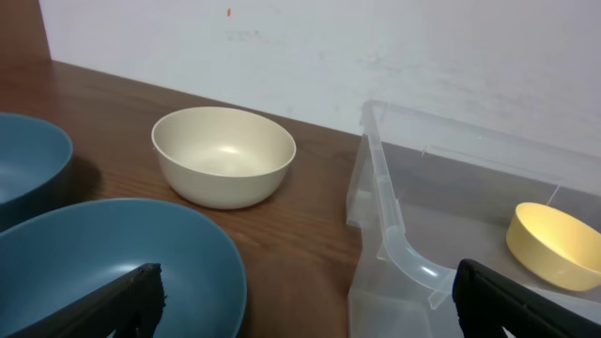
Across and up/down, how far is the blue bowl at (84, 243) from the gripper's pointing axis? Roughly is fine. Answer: left by 18 centimetres; down by 9 centimetres
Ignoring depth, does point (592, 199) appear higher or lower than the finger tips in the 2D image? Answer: higher
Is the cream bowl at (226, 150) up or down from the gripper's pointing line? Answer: down
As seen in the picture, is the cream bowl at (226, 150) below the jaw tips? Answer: no
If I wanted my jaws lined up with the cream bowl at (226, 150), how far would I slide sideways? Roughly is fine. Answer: left by 11 centimetres
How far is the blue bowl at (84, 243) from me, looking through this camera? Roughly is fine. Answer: roughly 25 centimetres
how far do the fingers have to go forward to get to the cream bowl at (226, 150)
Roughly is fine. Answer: roughly 33 centimetres
